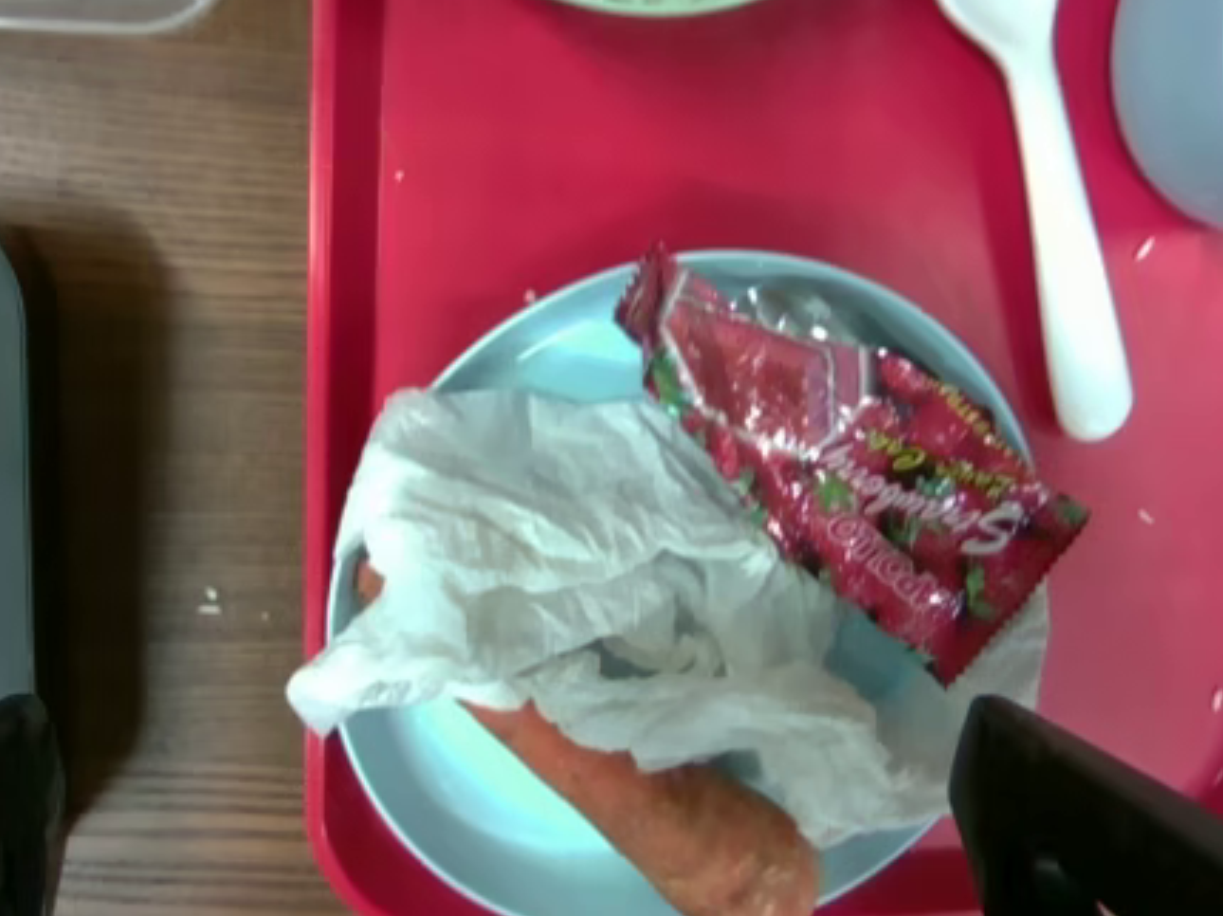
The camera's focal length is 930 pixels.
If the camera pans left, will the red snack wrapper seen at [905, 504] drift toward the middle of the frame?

No.

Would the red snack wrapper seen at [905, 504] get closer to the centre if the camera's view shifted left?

No.

